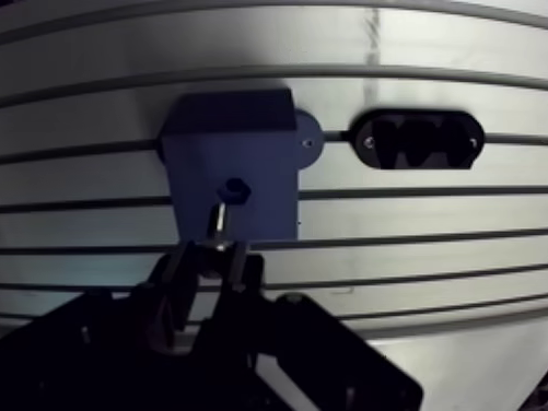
Q: The spot at pixel (112,187) or the spot at pixel (321,272), which one's closer? Reply in plain English.
A: The spot at pixel (112,187).
Q: Say which is more distant from the camera: the spot at pixel (33,22) or the spot at pixel (512,197). Reply in plain English.
A: I'd go with the spot at pixel (512,197).
Q: Given the spot at pixel (76,38) and the spot at pixel (485,208), return the one farther from the camera. Reply in plain English.
A: The spot at pixel (485,208) is the more distant one.
Q: Give me the direct distance from the spot at pixel (112,187) to the spot at pixel (76,38). Report lengths in cm. Reply in plain English.
A: Approximately 12 cm.
